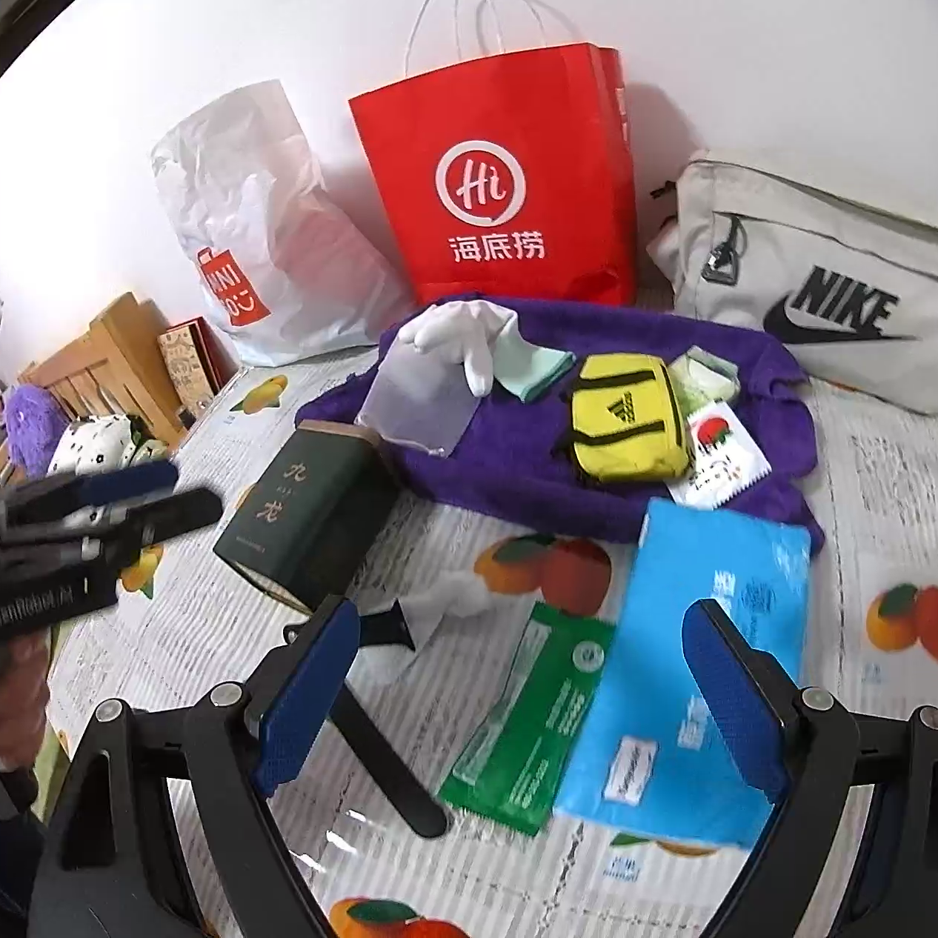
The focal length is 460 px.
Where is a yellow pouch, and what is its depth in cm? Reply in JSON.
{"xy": [627, 421], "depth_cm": 29.3}
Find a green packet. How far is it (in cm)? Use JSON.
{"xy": [508, 772], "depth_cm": 19.4}
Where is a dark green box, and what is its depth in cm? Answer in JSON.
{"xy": [307, 524], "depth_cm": 24.8}
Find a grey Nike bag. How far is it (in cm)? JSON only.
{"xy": [882, 301], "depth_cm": 25.9}
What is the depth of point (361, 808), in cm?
18.8
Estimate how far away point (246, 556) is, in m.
0.237
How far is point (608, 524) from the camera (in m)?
0.264
